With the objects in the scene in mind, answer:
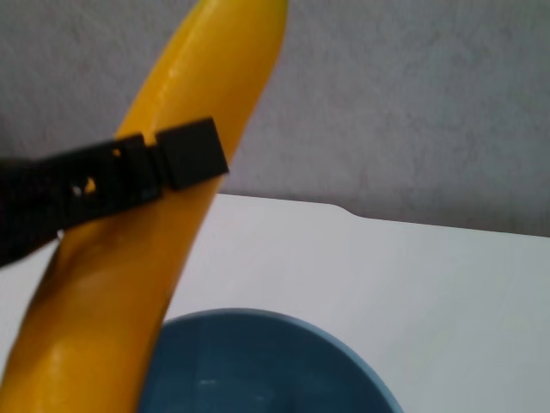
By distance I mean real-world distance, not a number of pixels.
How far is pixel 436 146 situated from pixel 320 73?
0.146 m

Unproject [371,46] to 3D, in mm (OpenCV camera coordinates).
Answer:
(90, -160, 520)

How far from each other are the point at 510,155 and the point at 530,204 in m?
0.057

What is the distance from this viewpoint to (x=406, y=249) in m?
0.524

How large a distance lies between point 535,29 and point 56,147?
2.512ft

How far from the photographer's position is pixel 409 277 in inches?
19.11

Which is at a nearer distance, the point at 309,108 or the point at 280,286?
the point at 280,286

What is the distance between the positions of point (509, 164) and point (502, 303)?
0.492 feet

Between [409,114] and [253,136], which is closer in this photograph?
[409,114]

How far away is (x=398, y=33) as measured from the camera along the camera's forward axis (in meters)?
0.500

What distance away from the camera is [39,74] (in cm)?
82.1

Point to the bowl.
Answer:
(258, 369)

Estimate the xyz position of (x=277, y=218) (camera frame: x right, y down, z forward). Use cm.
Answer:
(-0.4, 1.4, 62.7)

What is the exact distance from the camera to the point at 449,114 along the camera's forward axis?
1.694 feet

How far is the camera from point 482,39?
0.465 meters

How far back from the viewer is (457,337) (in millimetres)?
411

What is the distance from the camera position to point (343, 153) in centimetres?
60.3

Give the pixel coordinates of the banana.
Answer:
[172,224]

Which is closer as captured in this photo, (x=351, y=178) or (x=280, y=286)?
(x=280, y=286)
